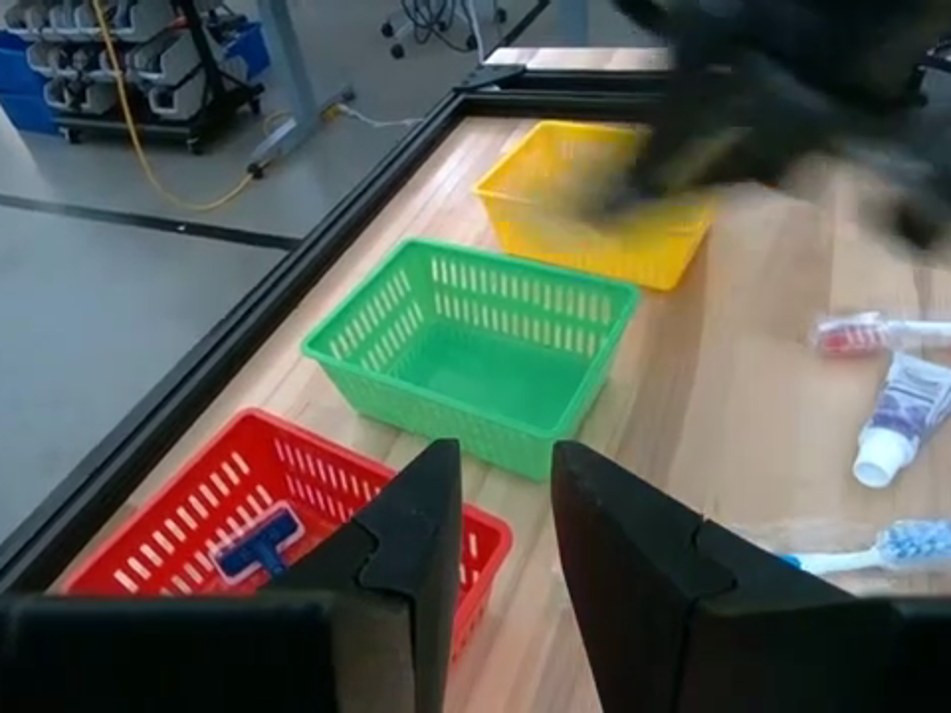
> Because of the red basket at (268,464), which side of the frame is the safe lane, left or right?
right
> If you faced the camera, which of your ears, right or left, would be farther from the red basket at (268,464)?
left
